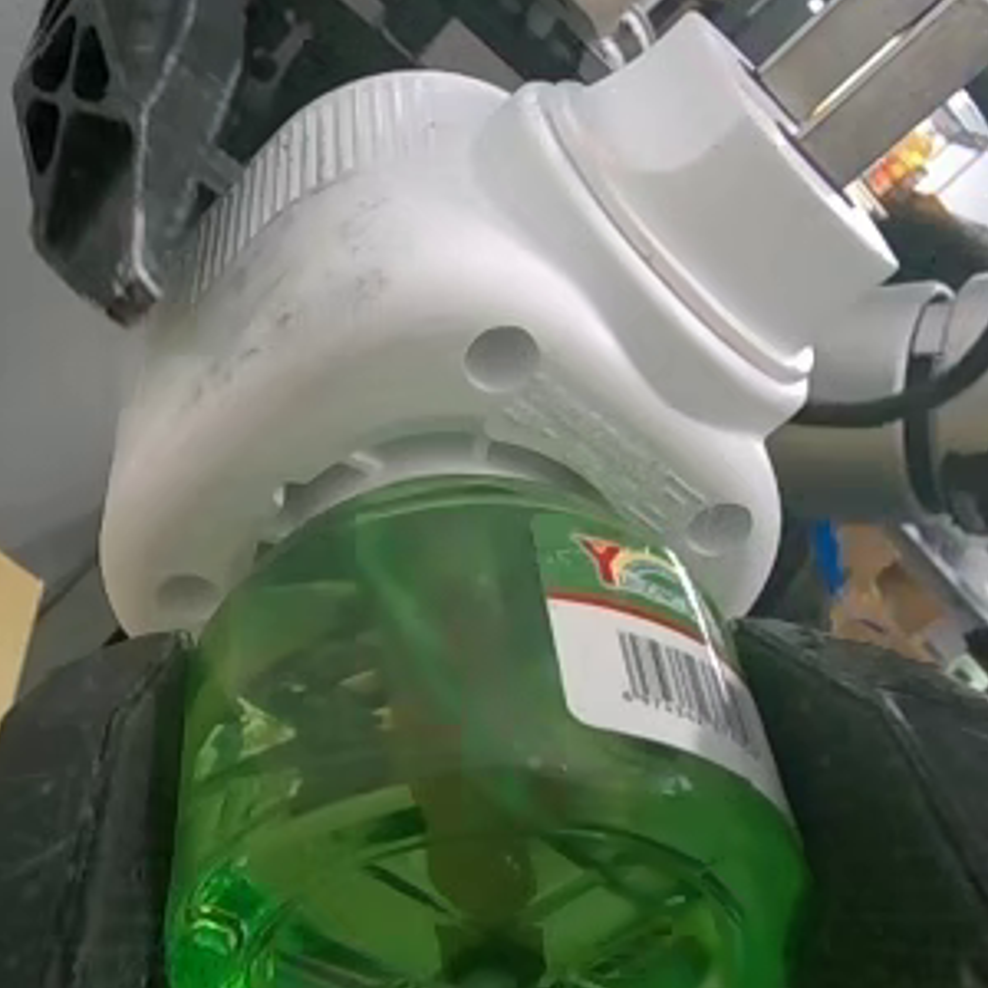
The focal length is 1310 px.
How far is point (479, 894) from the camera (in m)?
0.079
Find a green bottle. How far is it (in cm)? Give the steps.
Pixel: (492, 861)
Endpoints: (182, 798), (782, 798)
Span in the image = 782 - 182 = 600 px
Physical span ≈ 3.7 cm
Depth = focal length · physical span / span in the image = 1310 · 3.7 / 600 = 8.1 cm
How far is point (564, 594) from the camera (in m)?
0.083
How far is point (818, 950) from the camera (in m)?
0.080
